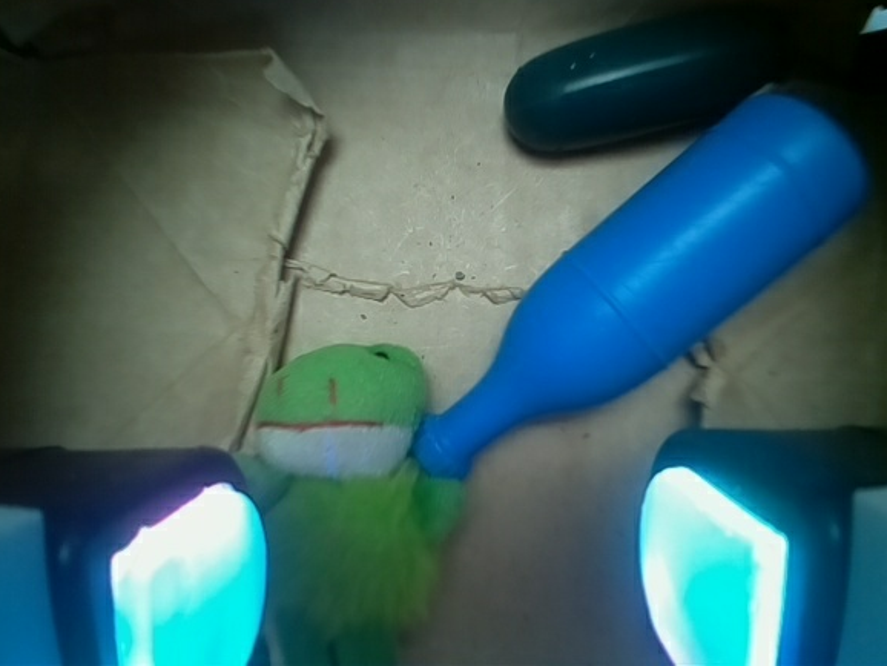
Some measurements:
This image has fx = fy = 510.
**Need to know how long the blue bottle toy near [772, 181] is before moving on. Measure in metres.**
Estimated 0.108 m.

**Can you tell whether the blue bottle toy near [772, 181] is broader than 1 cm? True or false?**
True.

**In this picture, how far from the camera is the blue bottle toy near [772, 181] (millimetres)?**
Somewhere near 93 mm.

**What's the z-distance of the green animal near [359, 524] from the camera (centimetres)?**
Looks like 9.8 cm.

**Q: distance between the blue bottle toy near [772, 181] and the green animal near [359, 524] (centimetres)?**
approx 10.3 cm

